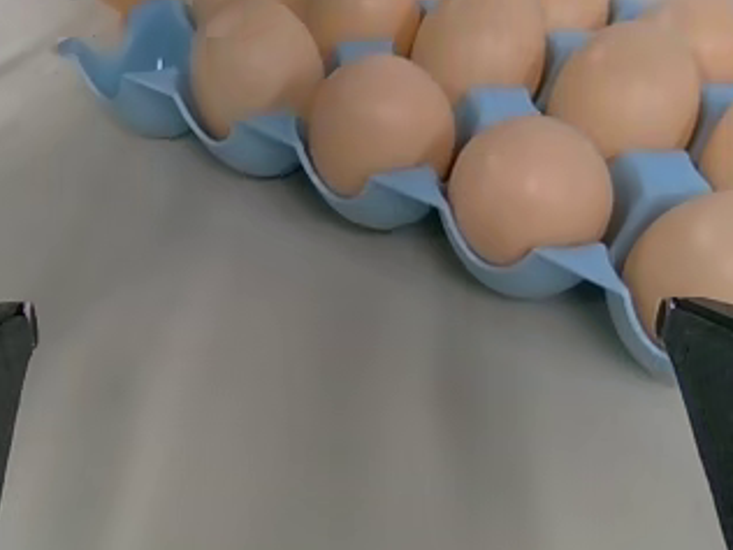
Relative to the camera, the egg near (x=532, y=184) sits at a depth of 22.7 centimeters.
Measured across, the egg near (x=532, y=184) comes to 3.9 centimeters.
